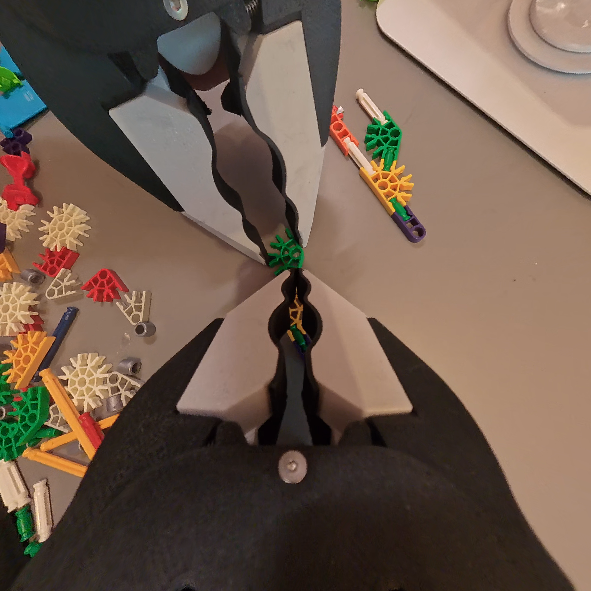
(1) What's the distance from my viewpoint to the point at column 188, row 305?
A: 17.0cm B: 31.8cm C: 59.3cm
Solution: A
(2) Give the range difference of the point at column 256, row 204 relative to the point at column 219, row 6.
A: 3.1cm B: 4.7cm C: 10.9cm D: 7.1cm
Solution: C
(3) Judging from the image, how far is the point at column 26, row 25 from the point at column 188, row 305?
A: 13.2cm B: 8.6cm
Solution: A
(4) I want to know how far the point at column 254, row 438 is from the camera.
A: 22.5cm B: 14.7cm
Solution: B
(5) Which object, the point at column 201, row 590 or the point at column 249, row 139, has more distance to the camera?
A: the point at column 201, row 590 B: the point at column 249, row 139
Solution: B
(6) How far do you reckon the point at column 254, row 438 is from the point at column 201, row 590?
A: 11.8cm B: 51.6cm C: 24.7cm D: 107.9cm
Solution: A
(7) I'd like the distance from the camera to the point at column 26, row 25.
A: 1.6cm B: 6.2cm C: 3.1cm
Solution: B
